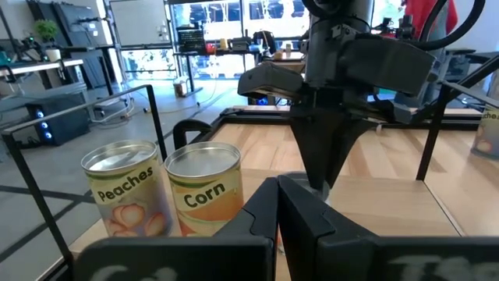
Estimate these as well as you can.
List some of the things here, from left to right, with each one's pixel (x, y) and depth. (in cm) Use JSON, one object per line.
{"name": "black metal frame", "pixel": [7, 134], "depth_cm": 21.2}
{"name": "green potted plant", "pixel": [47, 30], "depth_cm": 345.3}
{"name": "black computer tower", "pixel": [58, 130], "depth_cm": 277.6}
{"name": "peaches can", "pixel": [126, 185], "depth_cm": 22.9}
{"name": "whiteboard", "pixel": [137, 22], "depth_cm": 396.7}
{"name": "corn can", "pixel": [205, 178], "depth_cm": 20.4}

